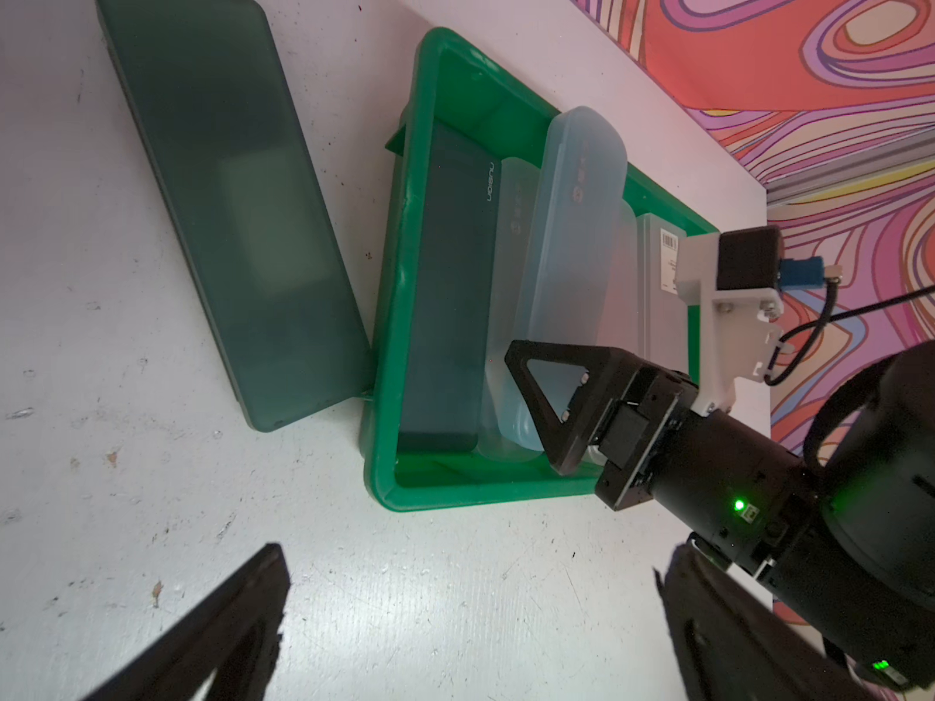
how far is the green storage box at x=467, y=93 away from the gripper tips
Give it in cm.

25.1 centimeters.

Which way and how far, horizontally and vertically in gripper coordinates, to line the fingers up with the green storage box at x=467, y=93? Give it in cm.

Left: 0.5 centimeters and up: 10.8 centimeters.

